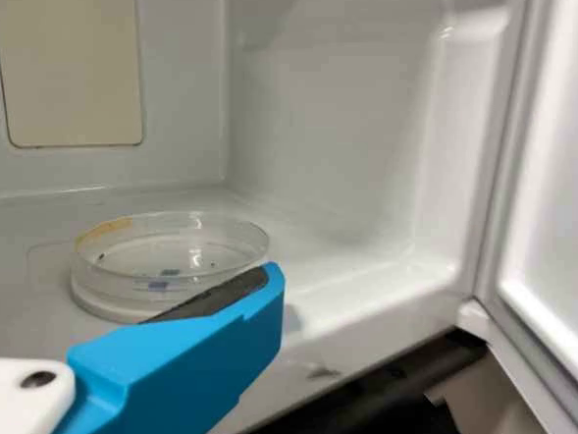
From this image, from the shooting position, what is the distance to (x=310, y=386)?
0.579ft

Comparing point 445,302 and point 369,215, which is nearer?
point 445,302

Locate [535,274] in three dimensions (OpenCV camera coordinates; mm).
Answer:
(121, 28, 219)

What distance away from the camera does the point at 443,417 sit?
236mm

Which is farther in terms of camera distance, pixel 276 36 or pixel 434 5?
pixel 276 36

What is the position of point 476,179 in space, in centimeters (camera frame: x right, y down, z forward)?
(9.7, -2.0, 23.0)

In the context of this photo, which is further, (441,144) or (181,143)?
(181,143)

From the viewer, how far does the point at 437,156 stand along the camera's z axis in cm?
24.7

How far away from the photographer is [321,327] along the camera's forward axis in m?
0.176

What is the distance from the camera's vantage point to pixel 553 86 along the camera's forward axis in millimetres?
201

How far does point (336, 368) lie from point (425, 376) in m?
0.062

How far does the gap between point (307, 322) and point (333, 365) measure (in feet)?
0.073

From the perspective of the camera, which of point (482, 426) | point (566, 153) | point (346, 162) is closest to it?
point (566, 153)

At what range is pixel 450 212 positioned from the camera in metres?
0.241

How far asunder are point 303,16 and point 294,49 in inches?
0.95

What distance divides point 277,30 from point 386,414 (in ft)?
0.952

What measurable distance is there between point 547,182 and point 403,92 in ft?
0.310

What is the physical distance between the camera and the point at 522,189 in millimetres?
218

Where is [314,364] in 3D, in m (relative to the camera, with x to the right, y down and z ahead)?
(0.010, 0.058, 0.175)

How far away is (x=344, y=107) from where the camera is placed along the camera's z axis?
0.304m

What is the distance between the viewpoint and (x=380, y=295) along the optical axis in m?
0.202

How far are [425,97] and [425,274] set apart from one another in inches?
3.92

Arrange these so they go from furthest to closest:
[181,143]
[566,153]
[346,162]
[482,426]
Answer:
[181,143] → [346,162] → [482,426] → [566,153]
